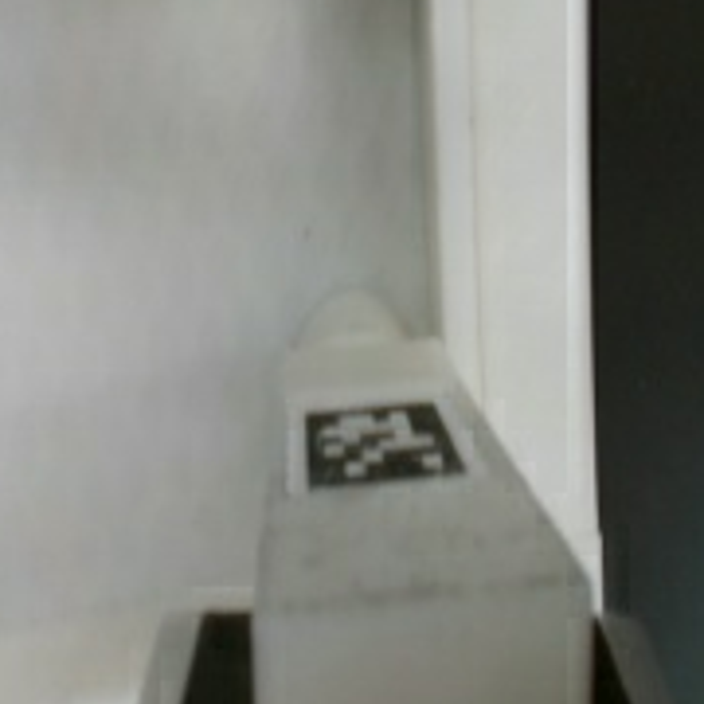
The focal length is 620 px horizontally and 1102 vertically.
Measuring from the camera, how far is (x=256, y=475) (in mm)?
150

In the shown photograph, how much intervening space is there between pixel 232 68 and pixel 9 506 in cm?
8.1

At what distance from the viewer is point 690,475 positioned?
150 millimetres

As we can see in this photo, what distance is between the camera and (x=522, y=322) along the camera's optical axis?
118 mm

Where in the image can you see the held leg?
(389, 486)

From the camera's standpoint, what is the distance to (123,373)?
14.7cm

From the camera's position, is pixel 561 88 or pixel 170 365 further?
pixel 170 365

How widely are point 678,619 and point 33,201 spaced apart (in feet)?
0.541

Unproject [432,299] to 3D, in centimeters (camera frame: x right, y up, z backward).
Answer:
(1.9, 0.7, -14.3)

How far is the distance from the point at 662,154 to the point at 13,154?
14.8 cm

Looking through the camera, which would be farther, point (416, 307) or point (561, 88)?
point (416, 307)

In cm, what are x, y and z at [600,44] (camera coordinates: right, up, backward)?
(5.6, 3.9, -13.8)

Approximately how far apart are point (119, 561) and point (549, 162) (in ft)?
0.368

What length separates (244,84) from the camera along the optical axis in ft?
0.456

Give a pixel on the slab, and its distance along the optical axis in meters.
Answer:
[146,252], 0.144 meters

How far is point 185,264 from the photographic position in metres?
0.144

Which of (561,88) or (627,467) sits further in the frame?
(627,467)

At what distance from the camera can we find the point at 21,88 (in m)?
0.139

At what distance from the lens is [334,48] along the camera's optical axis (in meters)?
0.138
